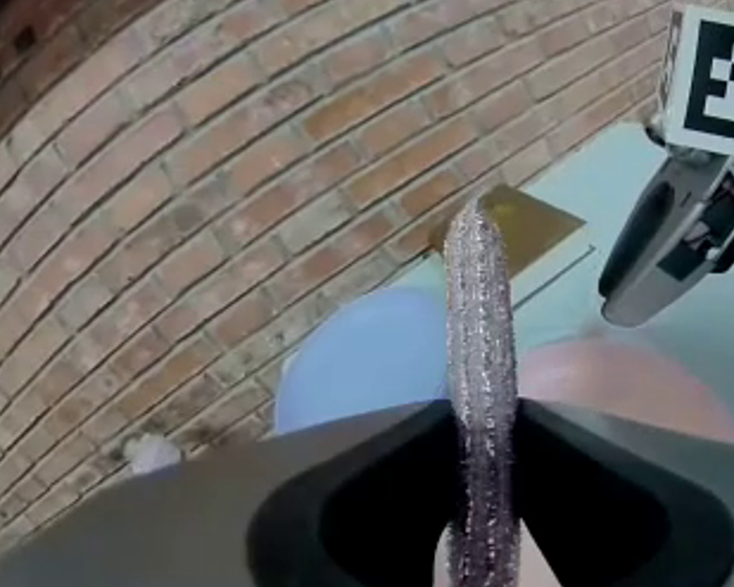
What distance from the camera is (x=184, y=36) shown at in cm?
41.4

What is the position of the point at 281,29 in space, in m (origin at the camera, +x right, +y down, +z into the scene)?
(-0.139, -0.349, 0.428)

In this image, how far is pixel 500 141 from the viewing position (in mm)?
544

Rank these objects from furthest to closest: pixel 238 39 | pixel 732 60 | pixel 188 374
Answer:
1. pixel 188 374
2. pixel 238 39
3. pixel 732 60

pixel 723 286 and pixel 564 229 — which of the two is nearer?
pixel 723 286

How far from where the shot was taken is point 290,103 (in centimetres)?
47.4

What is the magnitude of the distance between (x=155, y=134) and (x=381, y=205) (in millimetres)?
343

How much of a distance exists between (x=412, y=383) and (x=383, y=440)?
36.2cm

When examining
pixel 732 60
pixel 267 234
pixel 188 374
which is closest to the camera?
pixel 732 60

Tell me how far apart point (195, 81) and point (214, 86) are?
2.7 cm

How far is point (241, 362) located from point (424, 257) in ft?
1.169

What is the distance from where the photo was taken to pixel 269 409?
68.4cm

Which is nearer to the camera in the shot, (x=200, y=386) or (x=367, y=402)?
(x=367, y=402)

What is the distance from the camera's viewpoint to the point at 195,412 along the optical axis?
661mm

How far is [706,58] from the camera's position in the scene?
0.085m

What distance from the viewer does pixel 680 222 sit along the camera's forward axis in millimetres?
137

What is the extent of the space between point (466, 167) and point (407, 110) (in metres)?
0.139

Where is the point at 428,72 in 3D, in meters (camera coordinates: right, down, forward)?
(0.078, -0.335, 0.480)

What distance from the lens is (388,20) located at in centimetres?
43.8

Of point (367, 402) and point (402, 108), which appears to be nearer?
point (367, 402)

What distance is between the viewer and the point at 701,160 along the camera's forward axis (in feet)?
0.394

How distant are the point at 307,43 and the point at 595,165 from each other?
19.90 inches

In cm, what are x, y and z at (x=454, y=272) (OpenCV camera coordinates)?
(2.5, -0.6, 10.4)
